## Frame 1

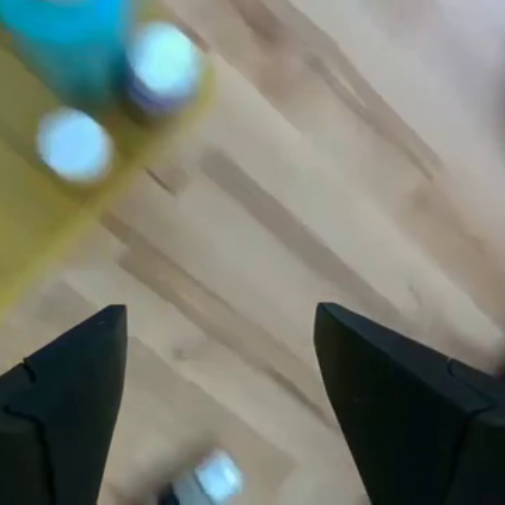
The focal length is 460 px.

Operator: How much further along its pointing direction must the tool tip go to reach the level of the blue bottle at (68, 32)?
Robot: 0.070 metres
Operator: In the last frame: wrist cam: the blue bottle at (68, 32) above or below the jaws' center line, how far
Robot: up: 0.069 metres
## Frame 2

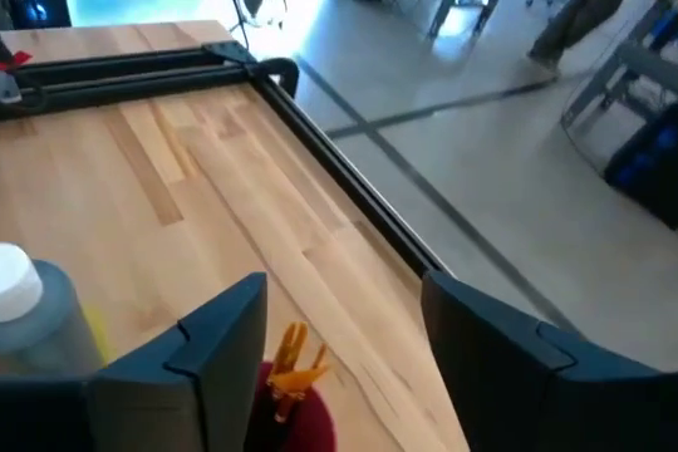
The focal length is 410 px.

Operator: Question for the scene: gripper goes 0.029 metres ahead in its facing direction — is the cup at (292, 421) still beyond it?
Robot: yes
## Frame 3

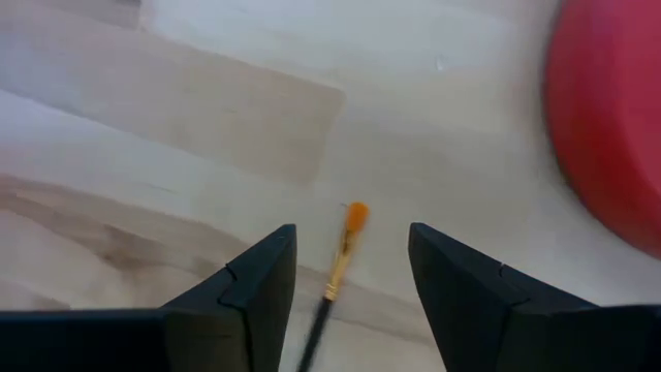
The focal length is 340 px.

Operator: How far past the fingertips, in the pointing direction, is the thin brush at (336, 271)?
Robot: 0.024 metres
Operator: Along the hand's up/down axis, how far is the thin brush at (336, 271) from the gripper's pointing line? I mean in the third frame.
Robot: down: 0.029 metres
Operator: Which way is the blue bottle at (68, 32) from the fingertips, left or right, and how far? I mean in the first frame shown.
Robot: left: 0.051 metres
